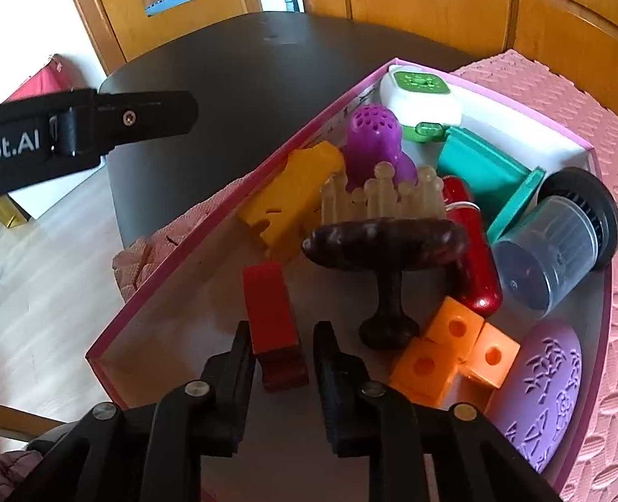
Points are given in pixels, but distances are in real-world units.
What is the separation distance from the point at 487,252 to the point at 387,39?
0.469m

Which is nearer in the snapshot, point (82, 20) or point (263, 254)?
point (263, 254)

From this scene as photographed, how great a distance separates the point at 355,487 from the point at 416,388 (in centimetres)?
4.8

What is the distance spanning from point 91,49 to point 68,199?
0.832 metres

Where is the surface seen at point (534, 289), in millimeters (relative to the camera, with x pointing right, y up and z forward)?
(94, -16, 102)

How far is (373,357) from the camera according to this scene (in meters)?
0.122

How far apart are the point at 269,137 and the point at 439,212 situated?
18.8 centimetres

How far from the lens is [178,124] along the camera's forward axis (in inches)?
4.21

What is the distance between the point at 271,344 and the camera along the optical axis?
9.6cm

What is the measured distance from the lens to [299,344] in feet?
0.317

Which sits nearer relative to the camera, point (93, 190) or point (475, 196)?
point (475, 196)

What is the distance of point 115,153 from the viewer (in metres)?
0.306

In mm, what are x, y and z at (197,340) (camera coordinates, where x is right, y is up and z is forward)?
(-52, -42, 133)

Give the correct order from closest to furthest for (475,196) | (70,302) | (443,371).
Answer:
(443,371) → (475,196) → (70,302)

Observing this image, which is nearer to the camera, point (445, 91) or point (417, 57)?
point (445, 91)

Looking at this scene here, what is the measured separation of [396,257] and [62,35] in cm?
186.2

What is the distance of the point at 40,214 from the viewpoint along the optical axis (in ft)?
3.815

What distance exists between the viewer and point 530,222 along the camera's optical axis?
111 mm

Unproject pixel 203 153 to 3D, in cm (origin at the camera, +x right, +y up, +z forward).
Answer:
(-9.3, 8.6, 25.2)

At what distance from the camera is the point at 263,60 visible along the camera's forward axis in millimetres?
400

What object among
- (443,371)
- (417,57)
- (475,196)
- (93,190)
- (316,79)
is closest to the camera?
(443,371)

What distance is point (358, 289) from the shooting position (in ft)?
0.460

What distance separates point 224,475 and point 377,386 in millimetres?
76
